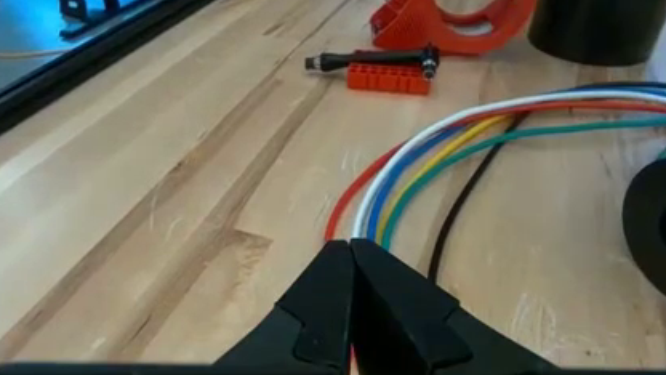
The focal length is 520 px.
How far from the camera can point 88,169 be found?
326 millimetres

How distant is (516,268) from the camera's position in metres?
0.267

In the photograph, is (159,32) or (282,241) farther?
(159,32)

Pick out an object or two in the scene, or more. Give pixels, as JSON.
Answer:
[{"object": "red tape dispenser", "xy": [466, 2]}]

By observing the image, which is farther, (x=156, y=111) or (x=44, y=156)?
(x=156, y=111)

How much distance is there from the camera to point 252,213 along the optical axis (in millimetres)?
295

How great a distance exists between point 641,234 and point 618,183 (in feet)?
0.233

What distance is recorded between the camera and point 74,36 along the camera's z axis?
257.5 centimetres

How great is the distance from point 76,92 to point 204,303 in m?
0.260

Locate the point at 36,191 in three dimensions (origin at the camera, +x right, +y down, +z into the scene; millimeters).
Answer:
(-184, 3, 307)

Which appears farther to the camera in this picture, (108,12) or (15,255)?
(108,12)

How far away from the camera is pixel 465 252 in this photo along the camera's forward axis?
27.5 centimetres

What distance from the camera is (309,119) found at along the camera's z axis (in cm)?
37.9

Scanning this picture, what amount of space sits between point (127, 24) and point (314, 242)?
0.328 meters

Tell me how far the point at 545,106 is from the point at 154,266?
28.0cm

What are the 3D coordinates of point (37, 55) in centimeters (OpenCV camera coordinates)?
(-142.7, -63.9, 237.5)

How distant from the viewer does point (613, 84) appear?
0.423 m

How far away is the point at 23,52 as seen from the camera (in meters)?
2.426
